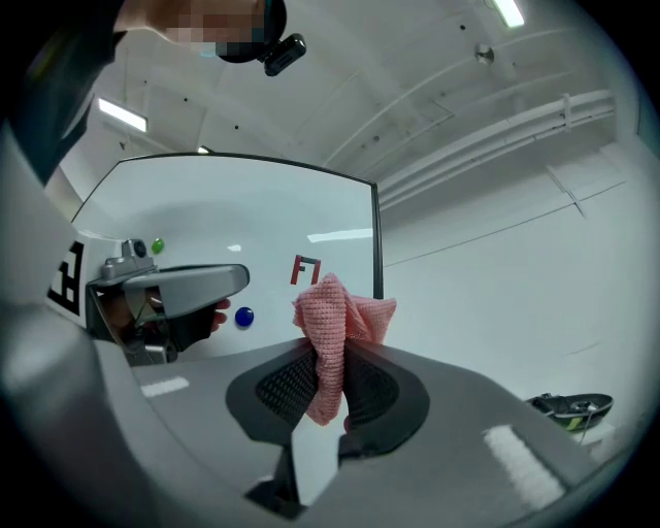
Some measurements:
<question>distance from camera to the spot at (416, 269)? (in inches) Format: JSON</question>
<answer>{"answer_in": 58.8}</answer>
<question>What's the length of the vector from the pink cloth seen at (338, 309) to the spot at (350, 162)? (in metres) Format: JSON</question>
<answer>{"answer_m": 2.792}</answer>
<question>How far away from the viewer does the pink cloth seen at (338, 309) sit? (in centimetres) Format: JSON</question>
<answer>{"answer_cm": 9.3}</answer>
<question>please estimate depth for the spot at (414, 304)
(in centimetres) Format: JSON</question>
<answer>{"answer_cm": 136.6}</answer>
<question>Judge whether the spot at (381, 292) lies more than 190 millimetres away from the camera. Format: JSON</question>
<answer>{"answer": true}</answer>
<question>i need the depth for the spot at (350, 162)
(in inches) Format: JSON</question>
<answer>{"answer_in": 90.7}</answer>
